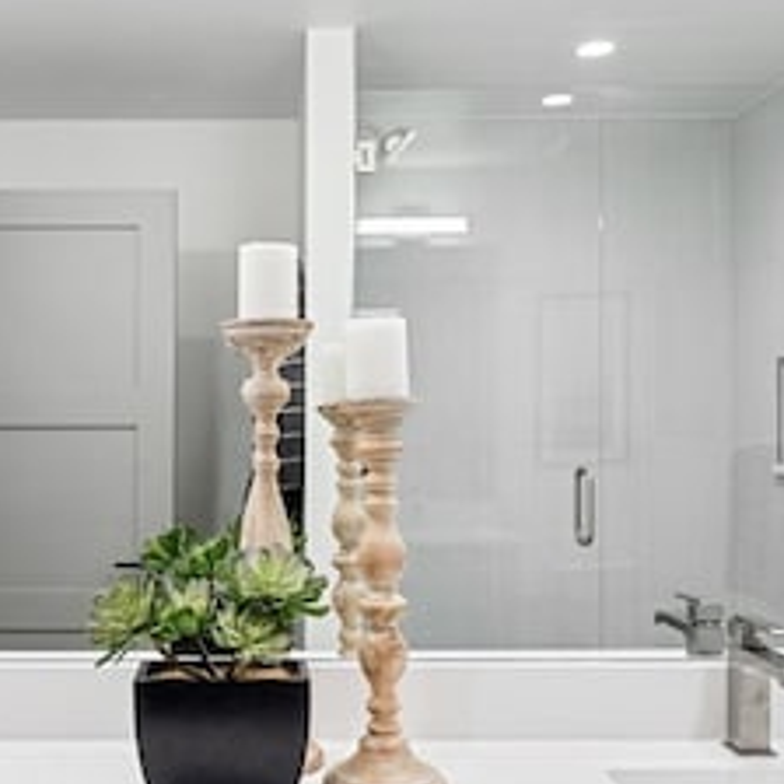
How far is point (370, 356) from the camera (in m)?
1.474
